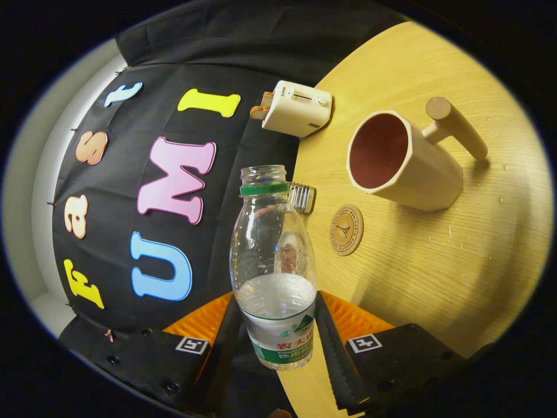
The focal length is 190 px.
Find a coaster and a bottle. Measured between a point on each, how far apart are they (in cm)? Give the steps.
Coaster: at (346, 225), depth ≈ 29.5 cm
Bottle: at (271, 254), depth ≈ 10.6 cm
Difference across the image ≈ 11.2 cm
Depth difference = 29.5 - 10.6 = 18.9 cm
Total distance = √(difference across the image² + depth difference²) = √(11.2² + 18.9²) = 22.0 cm
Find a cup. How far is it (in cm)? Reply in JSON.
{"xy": [403, 169], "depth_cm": 9.8}
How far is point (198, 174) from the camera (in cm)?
64.7
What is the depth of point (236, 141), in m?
0.682
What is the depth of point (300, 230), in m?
0.114
